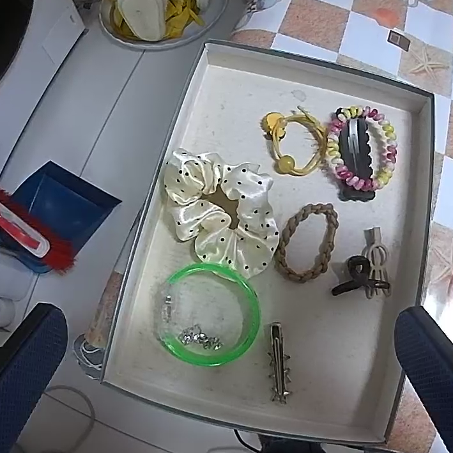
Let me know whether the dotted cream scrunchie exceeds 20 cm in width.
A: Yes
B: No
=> B
